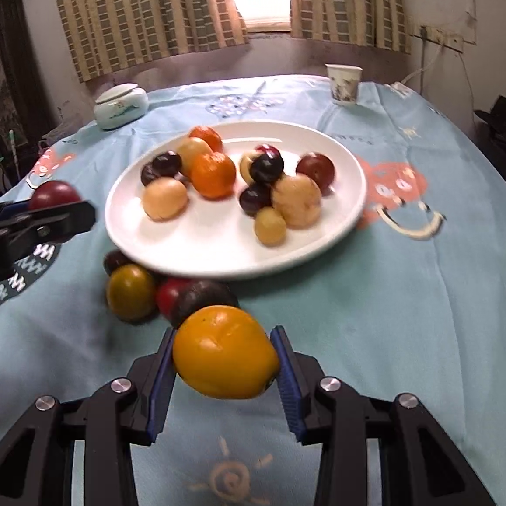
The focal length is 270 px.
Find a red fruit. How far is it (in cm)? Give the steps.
Pixel: (168, 293)
Endpoints: (159, 310), (179, 278)
Span in pixels = √((179 - 159)² + (310 - 278)²) = 38 px
Actual span ≈ 2.6 cm
Distance from the camera = focal length · actual span / span in pixels = 270 · 2.6 / 38 = 18.5 cm
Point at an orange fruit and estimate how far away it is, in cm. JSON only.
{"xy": [224, 354], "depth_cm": 9.2}
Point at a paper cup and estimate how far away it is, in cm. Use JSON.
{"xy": [345, 78], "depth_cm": 38.2}
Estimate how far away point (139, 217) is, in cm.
26.4
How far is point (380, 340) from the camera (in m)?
0.15
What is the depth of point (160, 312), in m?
0.20
